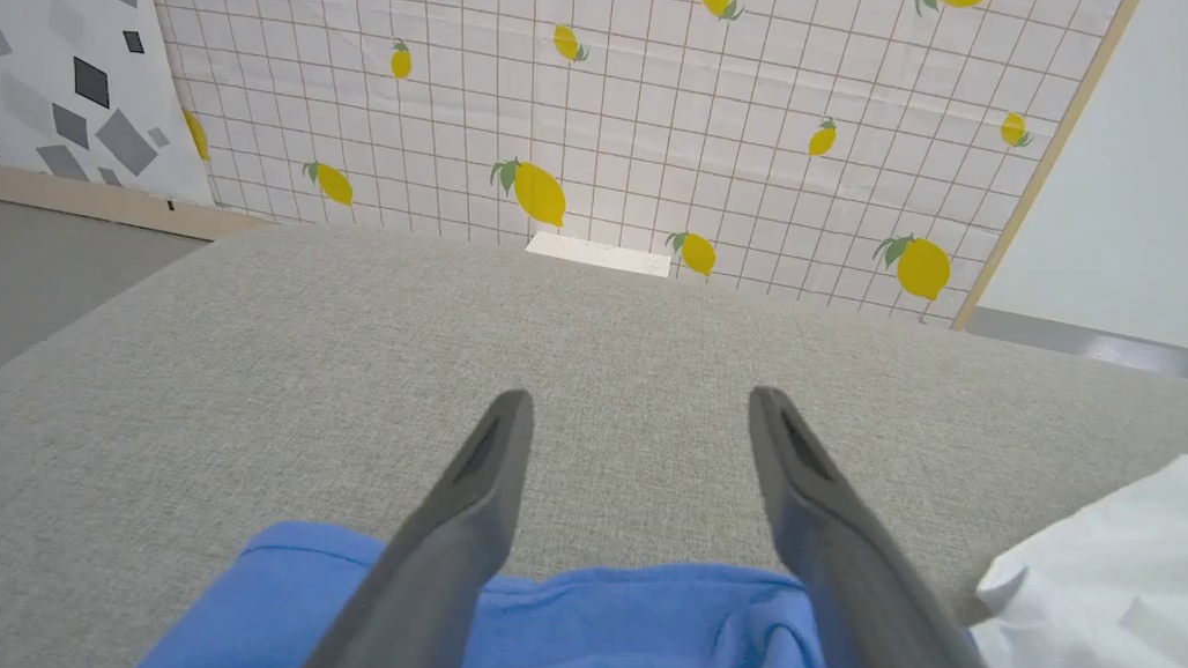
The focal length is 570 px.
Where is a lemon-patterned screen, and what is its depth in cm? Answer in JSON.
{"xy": [632, 110], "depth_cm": 79.4}
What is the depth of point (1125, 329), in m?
1.052
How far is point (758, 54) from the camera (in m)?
0.729
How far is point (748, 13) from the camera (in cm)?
70.4
